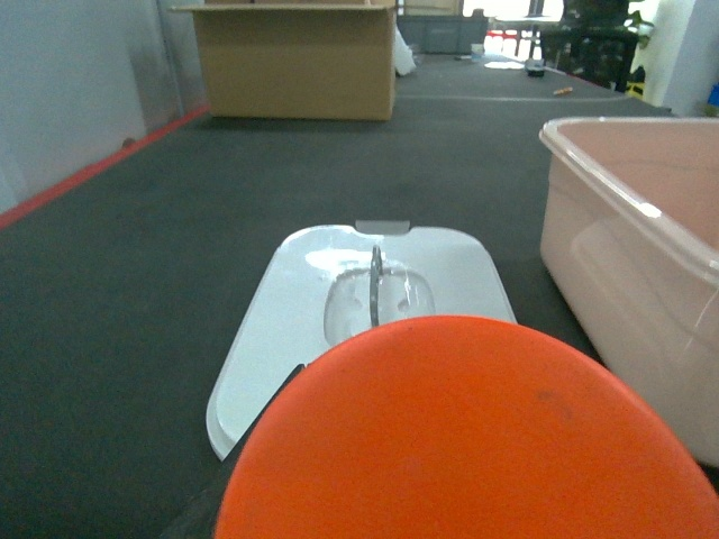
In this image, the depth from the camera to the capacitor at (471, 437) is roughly 6.8 cm.
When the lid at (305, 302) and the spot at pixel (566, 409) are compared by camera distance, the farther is the lid at (305, 302).
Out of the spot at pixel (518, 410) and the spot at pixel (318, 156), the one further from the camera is the spot at pixel (318, 156).
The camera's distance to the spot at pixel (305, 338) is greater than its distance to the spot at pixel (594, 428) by 30.8 cm.
